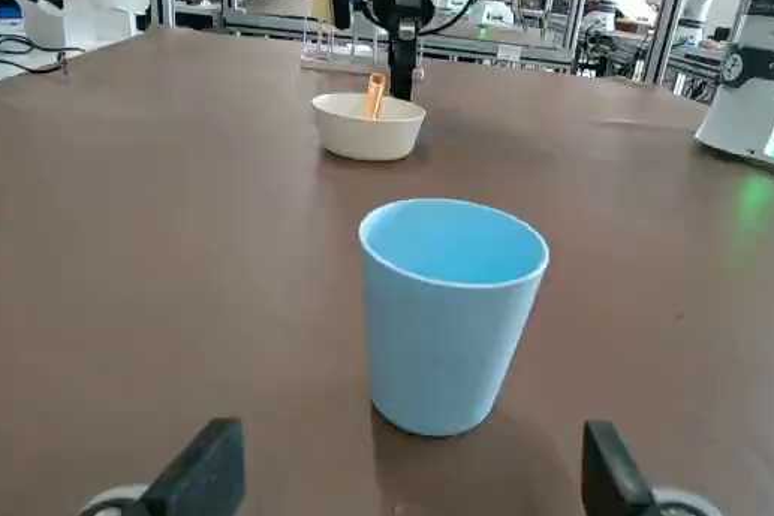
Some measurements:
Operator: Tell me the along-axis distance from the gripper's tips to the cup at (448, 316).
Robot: 54 millimeters.
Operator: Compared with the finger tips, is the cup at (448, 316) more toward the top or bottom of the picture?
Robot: Top.
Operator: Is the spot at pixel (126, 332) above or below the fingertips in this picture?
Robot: Above.
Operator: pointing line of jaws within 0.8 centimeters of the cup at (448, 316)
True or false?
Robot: False.
